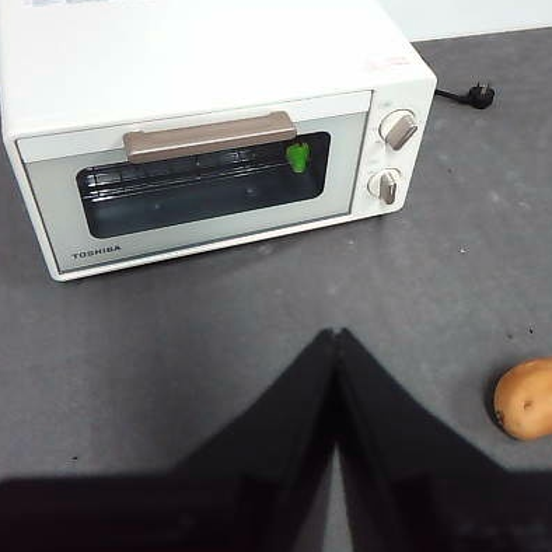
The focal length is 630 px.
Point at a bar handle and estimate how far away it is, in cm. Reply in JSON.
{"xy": [157, 145], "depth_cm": 48.9}
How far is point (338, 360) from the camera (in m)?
0.112
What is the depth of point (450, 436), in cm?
8.7
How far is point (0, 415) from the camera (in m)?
0.532
